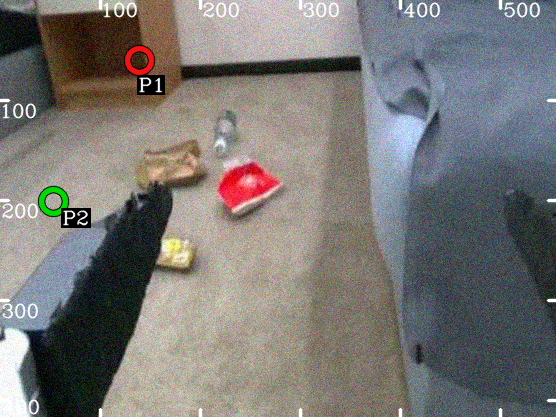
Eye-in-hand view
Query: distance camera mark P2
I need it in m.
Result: 1.047
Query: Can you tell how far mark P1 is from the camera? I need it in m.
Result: 1.831
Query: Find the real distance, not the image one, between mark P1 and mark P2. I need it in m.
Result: 0.922
